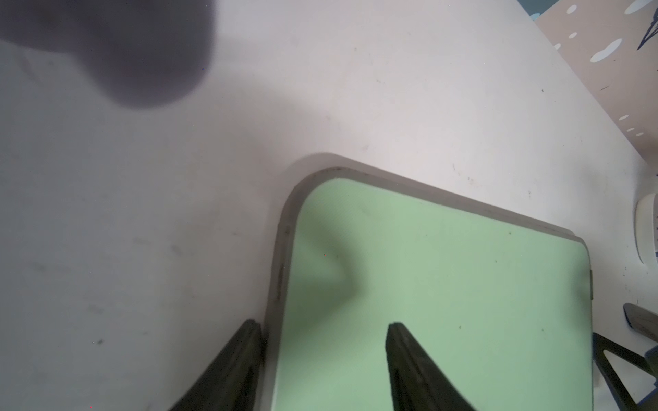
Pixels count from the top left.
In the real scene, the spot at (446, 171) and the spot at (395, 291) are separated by 83 millimetres, point to point.
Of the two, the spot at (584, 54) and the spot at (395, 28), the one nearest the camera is the spot at (395, 28).
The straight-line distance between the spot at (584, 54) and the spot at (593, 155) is 117 millimetres.
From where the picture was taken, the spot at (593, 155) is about 288 millimetres away.
